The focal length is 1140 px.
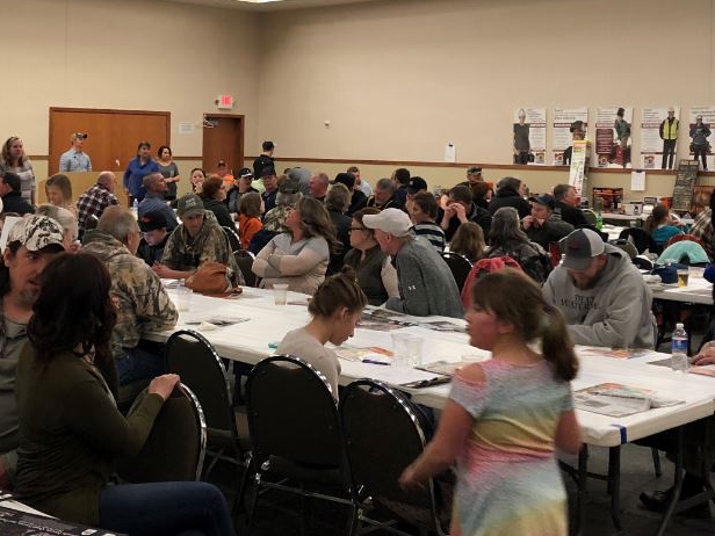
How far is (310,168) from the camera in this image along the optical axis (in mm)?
19466

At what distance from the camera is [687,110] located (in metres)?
14.7

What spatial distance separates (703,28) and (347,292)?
11611 mm

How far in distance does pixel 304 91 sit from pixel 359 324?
561 inches

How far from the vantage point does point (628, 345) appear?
5.14 m

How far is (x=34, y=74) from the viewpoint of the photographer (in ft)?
55.5

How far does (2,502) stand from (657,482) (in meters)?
3.80

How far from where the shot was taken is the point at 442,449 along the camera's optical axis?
2.71m

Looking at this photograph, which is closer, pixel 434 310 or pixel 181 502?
pixel 181 502

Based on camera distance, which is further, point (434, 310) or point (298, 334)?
point (434, 310)

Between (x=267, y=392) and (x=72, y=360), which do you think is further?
(x=267, y=392)

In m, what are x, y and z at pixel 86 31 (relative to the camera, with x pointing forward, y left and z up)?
(17.43, 4.17, 3.63)

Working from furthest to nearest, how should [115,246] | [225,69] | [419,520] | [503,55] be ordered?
[225,69]
[503,55]
[115,246]
[419,520]

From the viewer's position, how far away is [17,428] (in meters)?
3.58

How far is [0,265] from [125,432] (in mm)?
941

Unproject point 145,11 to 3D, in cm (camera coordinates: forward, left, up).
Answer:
(1812, 338, 410)

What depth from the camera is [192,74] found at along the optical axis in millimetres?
18991

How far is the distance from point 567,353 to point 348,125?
16286 millimetres

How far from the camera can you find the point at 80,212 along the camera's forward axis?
1057 centimetres

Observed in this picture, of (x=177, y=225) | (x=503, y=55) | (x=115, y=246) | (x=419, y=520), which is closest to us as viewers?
(x=419, y=520)

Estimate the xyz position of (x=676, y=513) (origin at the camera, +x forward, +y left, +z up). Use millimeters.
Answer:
(5019, -1385, -1069)

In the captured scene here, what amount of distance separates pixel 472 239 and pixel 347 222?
6.16ft

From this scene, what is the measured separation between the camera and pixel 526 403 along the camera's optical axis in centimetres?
271
